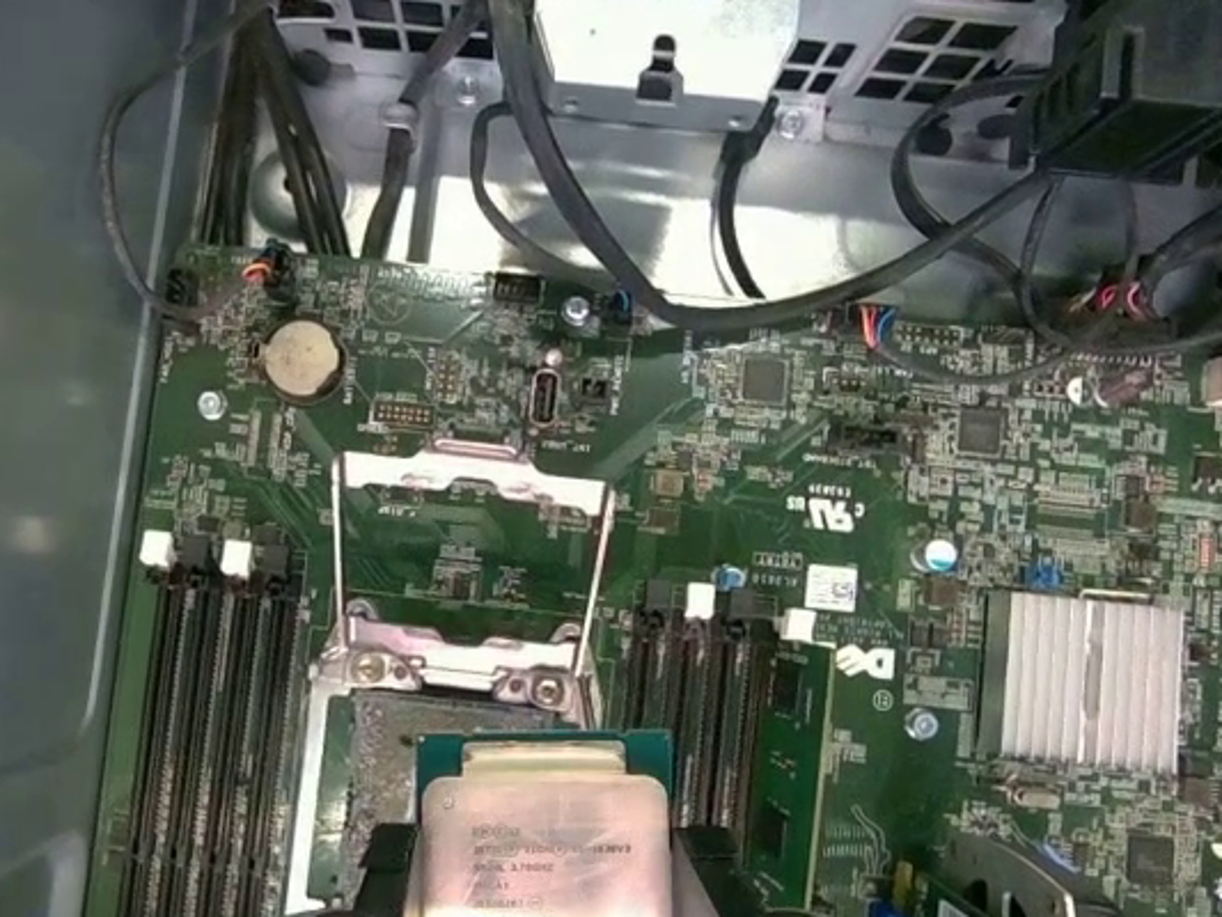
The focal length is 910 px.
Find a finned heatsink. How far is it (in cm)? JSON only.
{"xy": [1076, 677], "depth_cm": 22.3}
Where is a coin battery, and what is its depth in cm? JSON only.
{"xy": [299, 361], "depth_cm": 23.8}
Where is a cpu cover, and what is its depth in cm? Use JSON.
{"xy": [473, 466], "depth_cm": 24.0}
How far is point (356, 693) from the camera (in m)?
0.234
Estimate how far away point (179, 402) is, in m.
0.244
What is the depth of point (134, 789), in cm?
23.4
